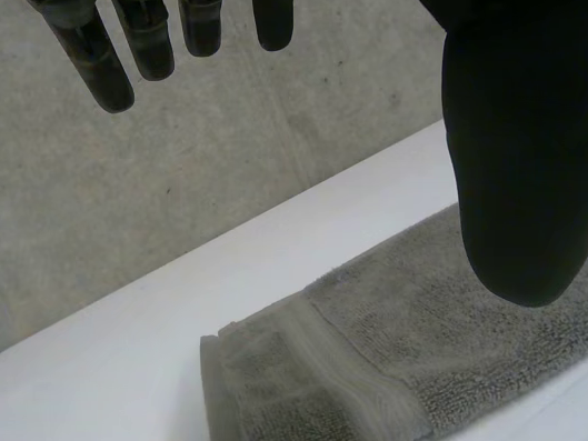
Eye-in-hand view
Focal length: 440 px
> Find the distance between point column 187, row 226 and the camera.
Roughly 0.676 m from the viewpoint.
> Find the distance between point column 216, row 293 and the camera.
Roughly 0.502 m from the viewpoint.
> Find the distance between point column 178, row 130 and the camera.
Roughly 0.645 m from the viewpoint.
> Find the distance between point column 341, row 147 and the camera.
Roughly 0.750 m from the viewpoint.
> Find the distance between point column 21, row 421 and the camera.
Roughly 0.408 m from the viewpoint.
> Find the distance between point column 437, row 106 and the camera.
Roughly 0.807 m from the viewpoint.
